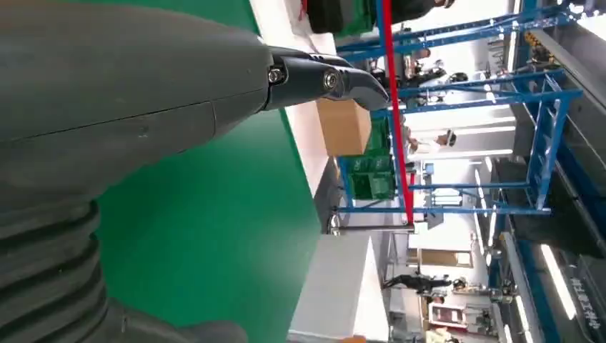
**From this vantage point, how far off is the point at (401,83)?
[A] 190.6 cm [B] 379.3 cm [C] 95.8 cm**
B

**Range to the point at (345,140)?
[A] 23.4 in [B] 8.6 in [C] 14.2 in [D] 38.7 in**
D

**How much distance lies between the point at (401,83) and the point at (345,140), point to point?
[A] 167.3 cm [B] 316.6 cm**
B

